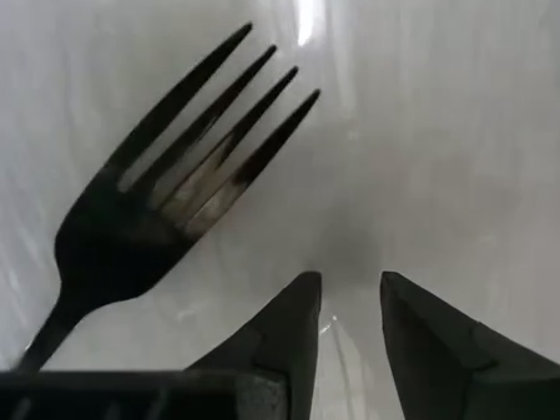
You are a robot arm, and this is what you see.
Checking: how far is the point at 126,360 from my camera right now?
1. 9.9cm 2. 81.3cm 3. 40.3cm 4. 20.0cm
1

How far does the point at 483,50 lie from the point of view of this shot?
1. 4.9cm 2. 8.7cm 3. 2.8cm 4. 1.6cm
2

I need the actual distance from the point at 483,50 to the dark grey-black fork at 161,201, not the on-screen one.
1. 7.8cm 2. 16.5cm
1

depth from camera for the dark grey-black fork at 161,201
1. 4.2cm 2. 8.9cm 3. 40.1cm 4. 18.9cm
2

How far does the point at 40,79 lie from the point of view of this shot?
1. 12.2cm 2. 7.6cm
2

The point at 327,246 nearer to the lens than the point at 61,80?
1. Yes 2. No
2

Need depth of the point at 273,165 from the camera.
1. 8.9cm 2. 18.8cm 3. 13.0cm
1

